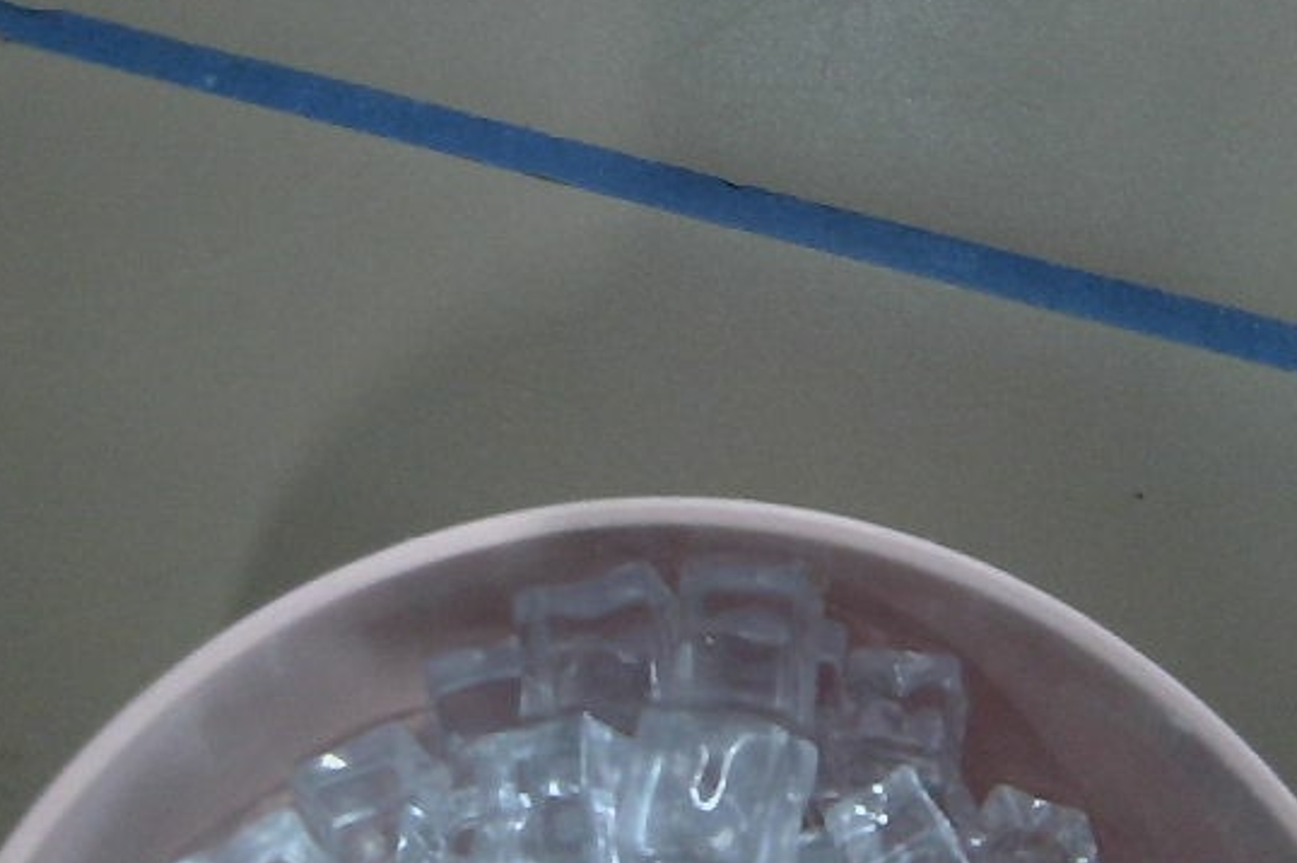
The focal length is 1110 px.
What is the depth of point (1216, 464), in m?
0.237
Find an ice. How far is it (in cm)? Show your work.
Pixel: (596, 635)
Endpoints: (594, 577), (594, 712)
Span in the image = 712 - 577 = 135 px
Physical span ≈ 2.1 cm
Depth = focal length * physical span / span in the image = 1110 * 2.1 / 135 = 17.3 cm
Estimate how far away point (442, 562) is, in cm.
14.5
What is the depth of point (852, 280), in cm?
24.2
